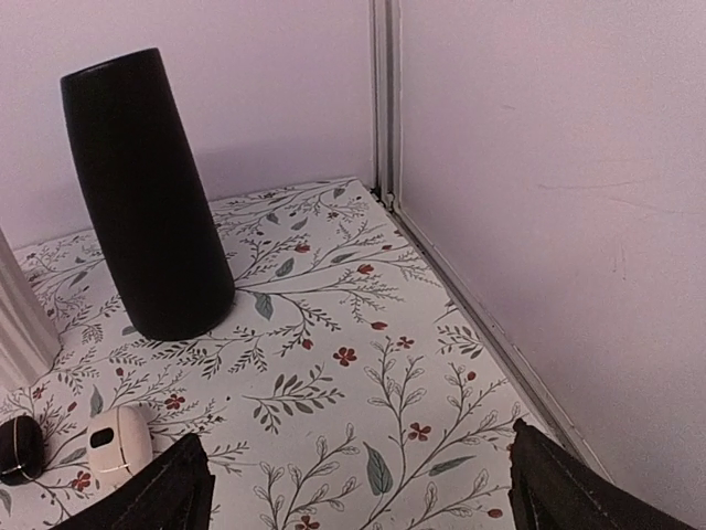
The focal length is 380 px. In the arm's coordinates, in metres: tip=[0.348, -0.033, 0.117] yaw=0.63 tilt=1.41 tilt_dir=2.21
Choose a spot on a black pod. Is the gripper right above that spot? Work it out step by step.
Black pod: at (136, 168)
Where the gripper would land: below the image
Offset right in the image: about -0.134 m
Offset up in the image: about 0.154 m
Image right, in the arm's axes = (cos(yaw), sin(yaw)) = (cos(0.63), sin(0.63)) = (0.808, 0.589)
Image up, in the arm's axes = (-sin(yaw), cos(yaw)) = (-0.589, 0.808)
Move = offset right * image right + offset up * image up = -0.134 * (0.808, 0.589) + 0.154 * (-0.589, 0.808) = (-0.199, 0.046) m
Target = tip + move = (0.348, -0.033) + (-0.199, 0.046) = (0.149, 0.013) m
Distance to move = sqrt((-0.199)^2 + 0.046^2) = 0.204 m
Lined up (within 0.02 m)? 0.204 >= 0.02, so no
